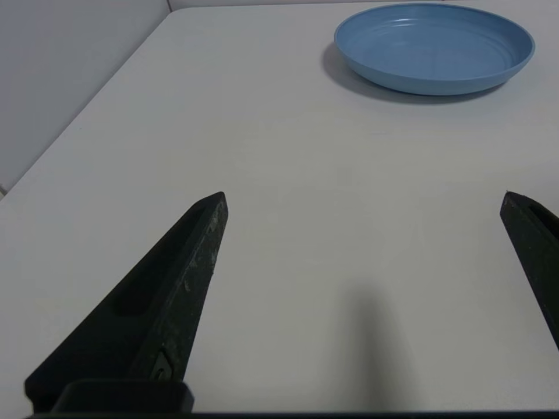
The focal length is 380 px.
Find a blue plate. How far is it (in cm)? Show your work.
Location: (441, 50)
Edges: (339, 49), (534, 49)
Apparent span = 534 − 339 = 195 px
Real span ≈ 19.3 cm
Distance from the camera = focal length × real span ÷ apparent span = 380 × 19.3 ÷ 195 = 37.6 cm
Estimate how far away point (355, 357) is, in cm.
17.9
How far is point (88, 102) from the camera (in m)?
0.359
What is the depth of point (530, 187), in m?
0.256
